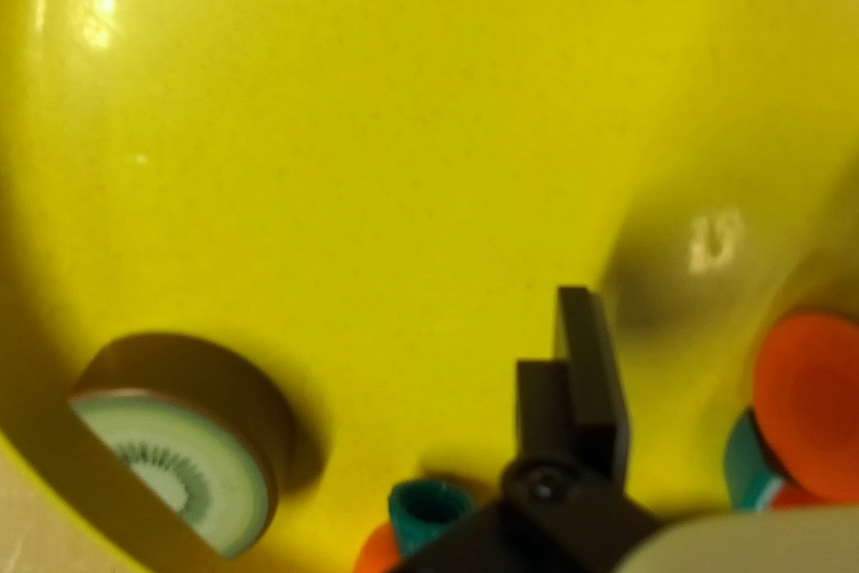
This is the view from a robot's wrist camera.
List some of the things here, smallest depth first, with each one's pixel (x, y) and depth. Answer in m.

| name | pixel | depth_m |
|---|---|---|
| toy kiwi half | [210, 434] | 0.167 |
| teal toy piece | [753, 478] | 0.178 |
| teal toy piece | [420, 510] | 0.188 |

